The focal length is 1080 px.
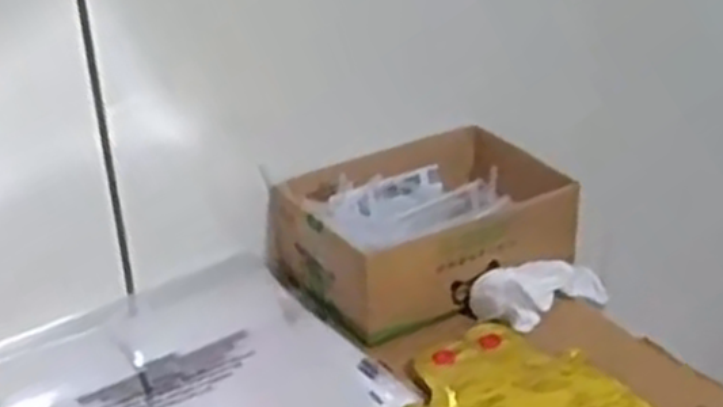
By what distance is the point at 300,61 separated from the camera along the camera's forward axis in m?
0.778

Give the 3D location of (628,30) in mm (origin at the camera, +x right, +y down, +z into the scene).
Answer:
(311, -201, 1260)

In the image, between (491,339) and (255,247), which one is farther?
(255,247)

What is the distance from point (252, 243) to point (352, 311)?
0.321 feet

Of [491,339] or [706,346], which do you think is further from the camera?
[706,346]

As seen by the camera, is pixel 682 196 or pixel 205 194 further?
pixel 682 196

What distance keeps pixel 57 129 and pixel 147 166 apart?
0.207 ft

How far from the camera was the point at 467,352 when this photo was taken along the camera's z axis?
67.7cm

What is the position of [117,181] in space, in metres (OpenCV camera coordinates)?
(-0.160, -0.014, 0.710)

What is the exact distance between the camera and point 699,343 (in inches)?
54.84

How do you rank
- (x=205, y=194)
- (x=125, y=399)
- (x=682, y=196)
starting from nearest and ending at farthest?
(x=125, y=399), (x=205, y=194), (x=682, y=196)

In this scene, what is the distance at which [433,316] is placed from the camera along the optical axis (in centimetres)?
73.3

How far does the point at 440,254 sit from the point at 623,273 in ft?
2.378

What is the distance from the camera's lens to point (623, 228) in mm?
1349

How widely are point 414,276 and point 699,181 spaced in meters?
0.727

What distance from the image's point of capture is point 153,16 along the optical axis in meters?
0.689

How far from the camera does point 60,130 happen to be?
683 millimetres

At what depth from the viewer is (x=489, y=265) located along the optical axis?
744 mm

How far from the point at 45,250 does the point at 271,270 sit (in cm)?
16.0

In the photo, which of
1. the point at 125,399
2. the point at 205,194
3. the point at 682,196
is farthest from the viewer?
the point at 682,196

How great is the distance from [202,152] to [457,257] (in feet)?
0.613

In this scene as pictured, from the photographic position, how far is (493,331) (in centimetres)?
71.0

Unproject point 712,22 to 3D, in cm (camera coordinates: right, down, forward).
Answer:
(40.7, -20.9, 125.3)
